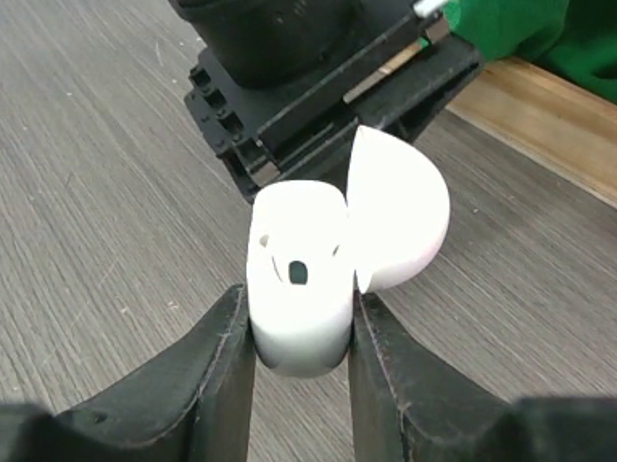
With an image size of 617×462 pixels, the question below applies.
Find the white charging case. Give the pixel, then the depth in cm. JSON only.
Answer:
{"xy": [305, 274], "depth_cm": 11.8}

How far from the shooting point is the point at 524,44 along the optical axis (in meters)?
0.38

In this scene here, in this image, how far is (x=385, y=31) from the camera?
0.694 ft

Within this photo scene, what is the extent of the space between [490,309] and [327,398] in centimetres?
9.7

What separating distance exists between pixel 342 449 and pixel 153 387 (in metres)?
0.19

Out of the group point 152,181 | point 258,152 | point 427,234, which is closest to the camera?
point 427,234

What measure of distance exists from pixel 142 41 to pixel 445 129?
24.8 centimetres

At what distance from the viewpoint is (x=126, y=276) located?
12.67 inches

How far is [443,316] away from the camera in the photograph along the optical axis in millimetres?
311

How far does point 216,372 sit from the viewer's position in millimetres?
94

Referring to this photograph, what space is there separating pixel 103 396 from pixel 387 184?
65 millimetres

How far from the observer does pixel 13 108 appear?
16.67 inches

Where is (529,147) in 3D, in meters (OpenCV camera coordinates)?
(0.141, -0.054, 0.403)

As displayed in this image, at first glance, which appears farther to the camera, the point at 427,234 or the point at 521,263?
the point at 521,263

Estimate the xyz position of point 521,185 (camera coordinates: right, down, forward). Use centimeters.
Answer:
(13.0, -2.8, 38.5)

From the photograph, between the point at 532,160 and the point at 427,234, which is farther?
the point at 532,160

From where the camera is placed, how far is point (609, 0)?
1.391 feet

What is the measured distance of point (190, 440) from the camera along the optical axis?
0.07 metres
